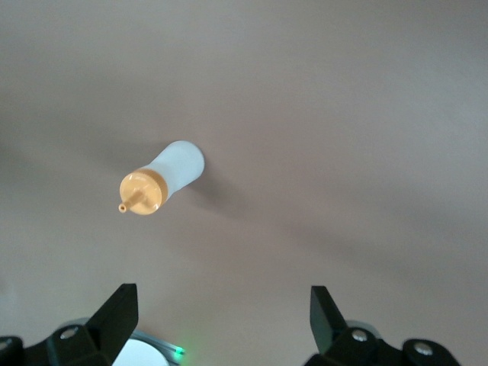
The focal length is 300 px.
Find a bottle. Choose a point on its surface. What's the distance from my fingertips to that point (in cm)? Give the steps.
Where the fingertips would meet: at (226, 291), depth ≈ 16.4 cm
Bottle: at (148, 187), depth ≈ 33.8 cm
Ahead = object depth - fingertip depth = 33.8 - 16.4 = 17.4 cm
Right of the fingertips ≈ -10.1 cm
Down from the fingertips ≈ -5.6 cm
Straight-line distance = sqrt(ahead^2 + right^2 + down^2) = sqrt(17.4^2 + (-10.1)^2 + (-5.6)^2) = 20.9 cm
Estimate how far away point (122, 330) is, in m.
0.13
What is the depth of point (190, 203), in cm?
51.0
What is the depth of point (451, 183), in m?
0.43
